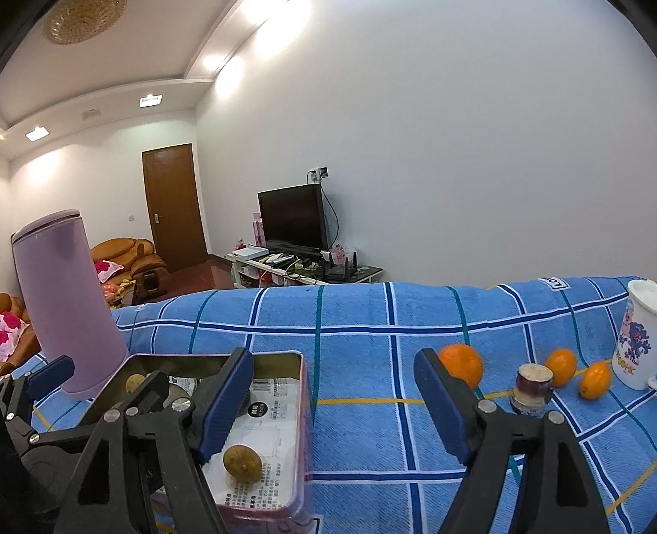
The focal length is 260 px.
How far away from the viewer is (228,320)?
0.977ft

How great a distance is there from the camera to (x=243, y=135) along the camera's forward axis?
96.89 inches

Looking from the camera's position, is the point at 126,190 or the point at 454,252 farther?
the point at 126,190

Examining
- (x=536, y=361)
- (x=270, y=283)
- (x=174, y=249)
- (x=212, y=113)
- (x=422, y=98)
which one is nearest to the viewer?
(x=536, y=361)

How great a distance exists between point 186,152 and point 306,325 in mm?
4599

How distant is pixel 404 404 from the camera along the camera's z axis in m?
0.200

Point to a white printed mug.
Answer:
(642, 339)

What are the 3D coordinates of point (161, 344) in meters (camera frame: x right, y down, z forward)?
(-0.224, 0.100, 0.288)

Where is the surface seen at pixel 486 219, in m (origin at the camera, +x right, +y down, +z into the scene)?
(0.723, -0.230, 1.038)

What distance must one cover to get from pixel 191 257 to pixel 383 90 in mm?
3911

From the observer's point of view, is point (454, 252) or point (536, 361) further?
point (454, 252)

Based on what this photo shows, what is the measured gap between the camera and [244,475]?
0.130 meters

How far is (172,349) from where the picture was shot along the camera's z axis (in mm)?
281

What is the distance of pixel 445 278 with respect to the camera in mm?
1283

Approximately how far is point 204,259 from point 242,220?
1754 mm

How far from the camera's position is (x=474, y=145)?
0.974m

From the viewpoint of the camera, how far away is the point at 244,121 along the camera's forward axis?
2.380 metres

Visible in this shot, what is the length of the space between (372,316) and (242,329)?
149 millimetres
